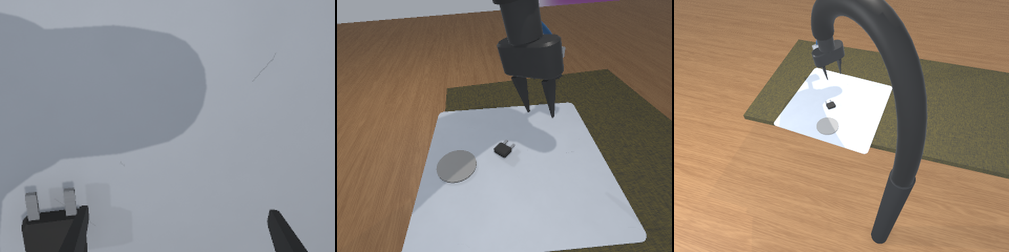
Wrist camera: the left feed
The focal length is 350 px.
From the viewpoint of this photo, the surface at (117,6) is 178 mm away.
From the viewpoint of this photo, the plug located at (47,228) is 207 mm away.
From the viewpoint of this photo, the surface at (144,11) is 183 mm away.
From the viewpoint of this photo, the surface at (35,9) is 169 mm away.
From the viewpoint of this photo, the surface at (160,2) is 183 mm away.
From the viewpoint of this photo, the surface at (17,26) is 170 mm away.
